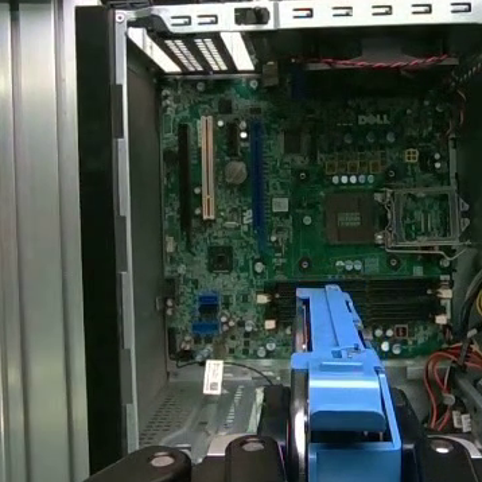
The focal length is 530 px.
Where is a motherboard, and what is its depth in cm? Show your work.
Location: (303, 186)
Edge pixels: (165, 222), (461, 214)
Span in the image = √((461 - 165)² + (222 - 214)²) = 296 px
Real span ≈ 24.6 cm
Depth = focal length × real span / span in the image = 530 × 24.6 / 296 = 44.0 cm
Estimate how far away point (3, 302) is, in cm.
47.7
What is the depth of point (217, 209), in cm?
45.1
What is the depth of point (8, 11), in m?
0.472
